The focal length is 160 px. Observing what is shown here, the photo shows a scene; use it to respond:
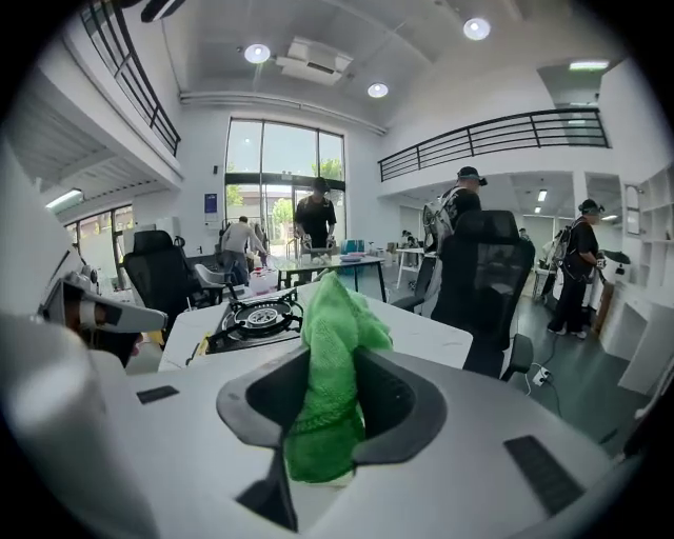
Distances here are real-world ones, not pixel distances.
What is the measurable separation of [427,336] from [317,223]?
178.4 centimetres

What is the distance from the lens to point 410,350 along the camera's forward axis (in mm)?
327

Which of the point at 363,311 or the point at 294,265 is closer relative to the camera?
the point at 363,311

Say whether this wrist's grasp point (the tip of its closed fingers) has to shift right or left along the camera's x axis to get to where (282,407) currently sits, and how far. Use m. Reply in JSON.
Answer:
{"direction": "left", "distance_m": 0.024}

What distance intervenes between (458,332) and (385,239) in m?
5.328

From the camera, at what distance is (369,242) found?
4.893 metres

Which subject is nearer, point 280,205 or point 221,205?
point 221,205

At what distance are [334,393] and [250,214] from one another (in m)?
4.403

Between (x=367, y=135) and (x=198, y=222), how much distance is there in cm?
570.3

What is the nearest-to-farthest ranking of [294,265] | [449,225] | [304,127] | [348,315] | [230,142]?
[348,315] → [449,225] → [294,265] → [230,142] → [304,127]

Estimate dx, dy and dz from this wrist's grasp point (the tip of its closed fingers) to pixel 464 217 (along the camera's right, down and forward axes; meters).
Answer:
(0.735, -0.333, 0.624)

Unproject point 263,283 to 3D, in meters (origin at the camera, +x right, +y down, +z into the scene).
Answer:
(-1.029, 0.241, 2.120)

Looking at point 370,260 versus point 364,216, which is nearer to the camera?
point 370,260

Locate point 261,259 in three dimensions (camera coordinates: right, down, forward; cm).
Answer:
(-187.2, -18.2, 374.6)

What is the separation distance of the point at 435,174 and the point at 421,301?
13.135 feet

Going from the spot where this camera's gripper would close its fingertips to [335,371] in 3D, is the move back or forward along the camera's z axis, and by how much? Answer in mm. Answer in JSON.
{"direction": "back", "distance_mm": 25}

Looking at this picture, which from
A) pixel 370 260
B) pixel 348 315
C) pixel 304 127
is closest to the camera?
pixel 348 315

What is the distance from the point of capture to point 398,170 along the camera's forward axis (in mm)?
4219

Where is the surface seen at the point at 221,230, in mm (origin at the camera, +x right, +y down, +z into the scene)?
(-2680, -859, 3180)

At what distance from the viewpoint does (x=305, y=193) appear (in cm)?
428.6

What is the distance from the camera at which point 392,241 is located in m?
5.518

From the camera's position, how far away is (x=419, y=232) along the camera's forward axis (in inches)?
241.75

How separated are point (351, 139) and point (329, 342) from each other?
5928 mm

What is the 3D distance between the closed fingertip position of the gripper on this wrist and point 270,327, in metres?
0.232

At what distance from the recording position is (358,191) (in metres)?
4.668

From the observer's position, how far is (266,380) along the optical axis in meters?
0.063

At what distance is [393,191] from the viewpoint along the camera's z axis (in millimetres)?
4492
